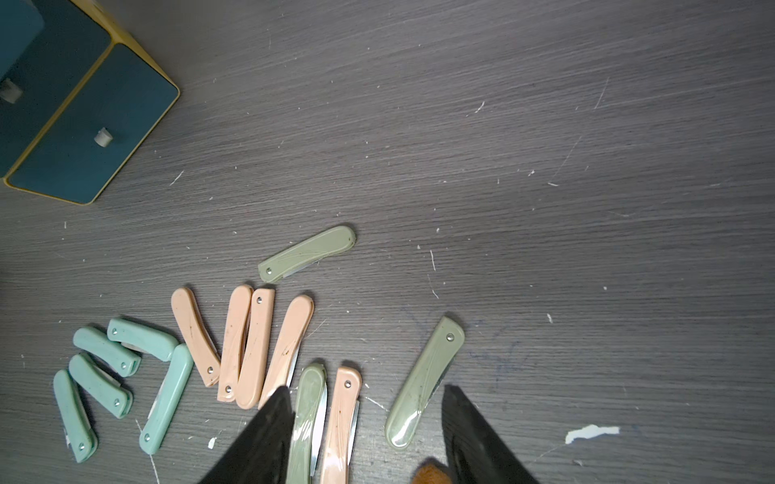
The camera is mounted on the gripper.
(1) Determine the left-right offset of the top drawer @ (63, 53) from the fingertips. In cm, please.
Solution: left by 29.0
(2) i need the depth for the top drawer @ (63, 53)
In cm, please. Number only.
Solution: 24.9
(3) how far up or down should you move the gripper, in its own frame, to line up on the top drawer @ (63, 53)? In cm, please.
Solution: up by 12.4
